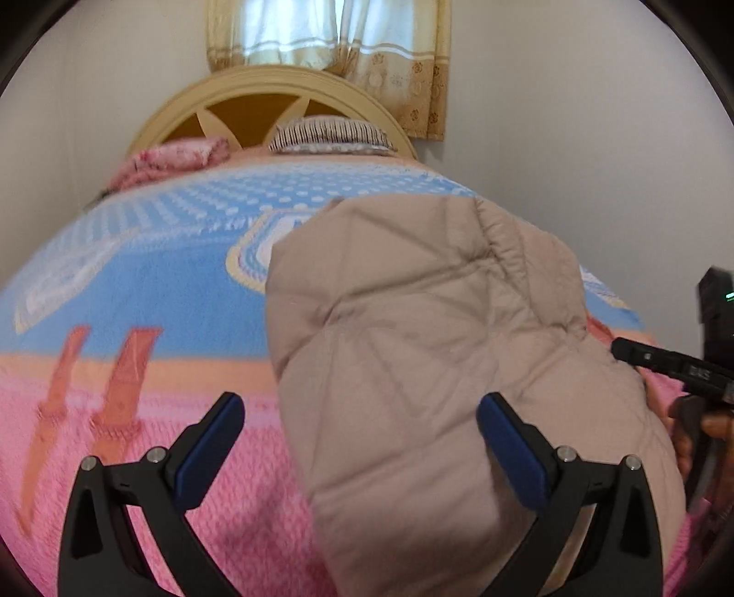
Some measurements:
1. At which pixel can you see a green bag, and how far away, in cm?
Can't see any green bag.
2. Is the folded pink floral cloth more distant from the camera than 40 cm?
Yes.
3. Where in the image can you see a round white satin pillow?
No round white satin pillow visible.
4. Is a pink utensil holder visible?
No.
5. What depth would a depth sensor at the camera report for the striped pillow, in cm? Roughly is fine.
119
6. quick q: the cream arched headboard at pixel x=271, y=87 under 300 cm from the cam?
Yes.
